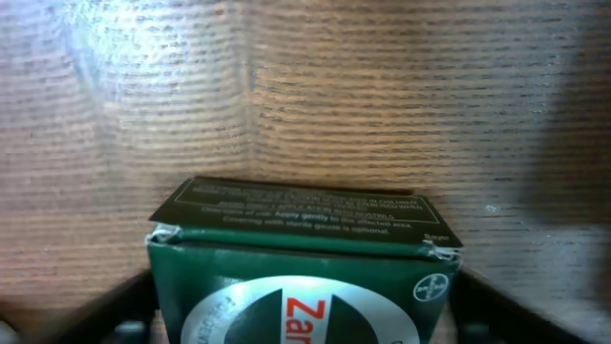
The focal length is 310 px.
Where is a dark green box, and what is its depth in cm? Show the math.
Position in the image: (304, 258)
Endpoints: (149, 260), (461, 260)
Apparent span = 461 - 149 = 312 px
Physical span ≈ 6.0 cm
Depth = focal length × physical span / apparent span = 310 × 6.0 / 312 = 6.0 cm
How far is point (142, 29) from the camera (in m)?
0.068
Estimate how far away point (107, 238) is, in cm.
9.2
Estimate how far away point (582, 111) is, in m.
0.075
